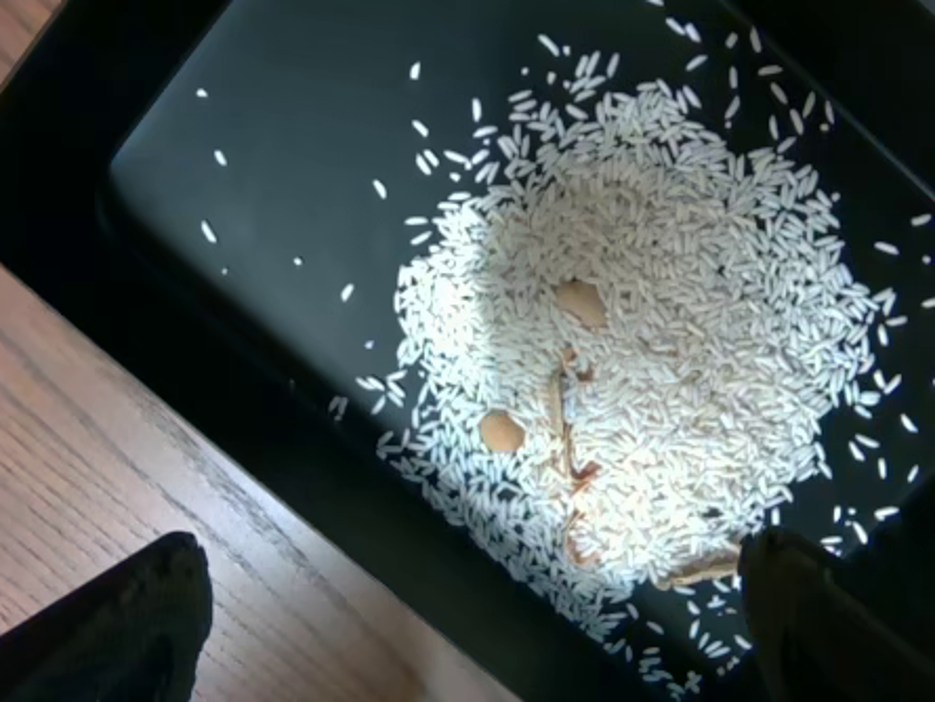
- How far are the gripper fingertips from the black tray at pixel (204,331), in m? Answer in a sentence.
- The separation between the fingertips and the black tray at pixel (204,331) measures 0.138 metres.
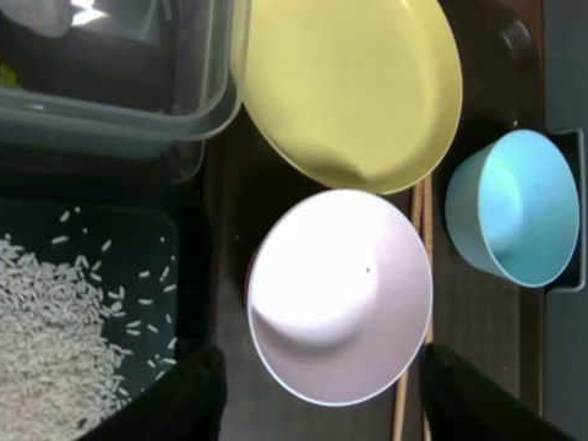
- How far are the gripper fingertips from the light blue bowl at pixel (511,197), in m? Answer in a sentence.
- The separation between the fingertips and the light blue bowl at pixel (511,197) measures 0.311 metres.
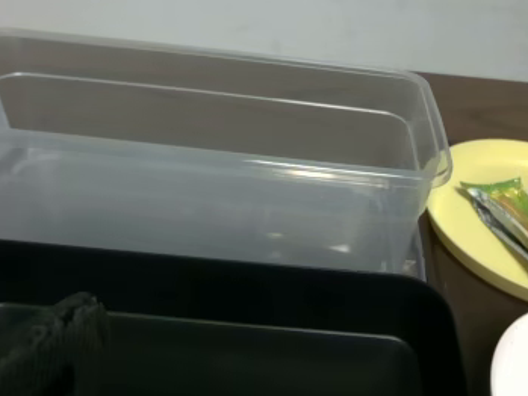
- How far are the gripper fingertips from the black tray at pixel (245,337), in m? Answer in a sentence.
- The separation between the fingertips and the black tray at pixel (245,337) measures 0.196 metres.
